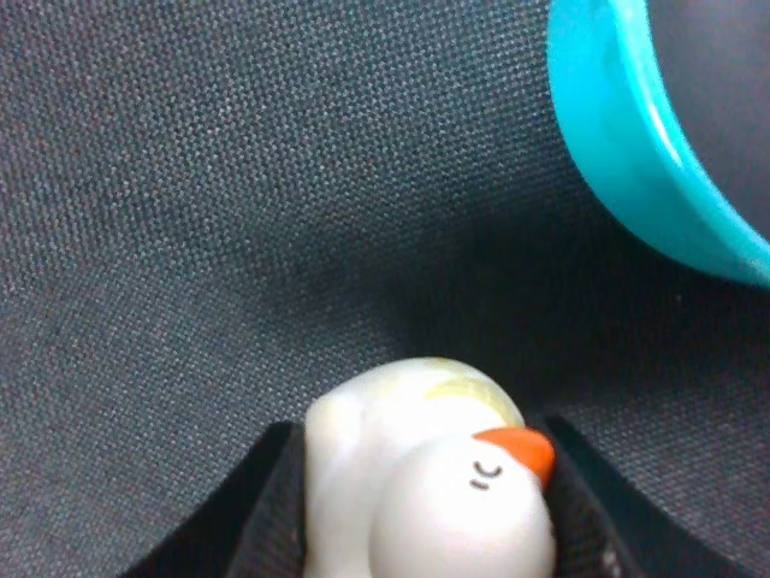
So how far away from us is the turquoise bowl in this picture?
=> roughly 11.9 centimetres
